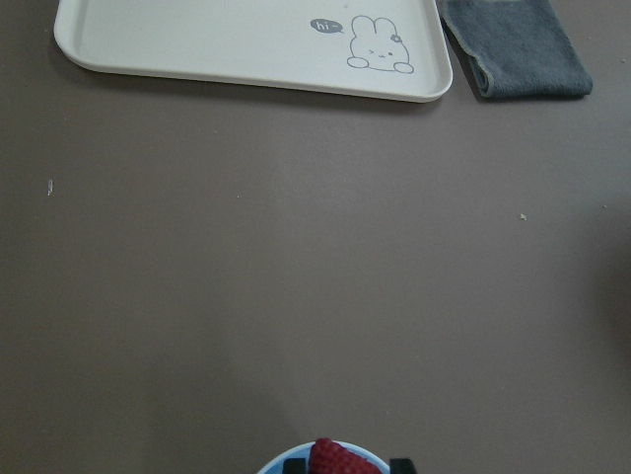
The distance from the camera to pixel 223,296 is 27.8cm.
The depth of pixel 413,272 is 31.4cm.
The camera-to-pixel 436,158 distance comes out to 36.0cm.
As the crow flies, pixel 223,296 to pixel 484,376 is 17.3cm.
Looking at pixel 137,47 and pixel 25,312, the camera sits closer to pixel 25,312.
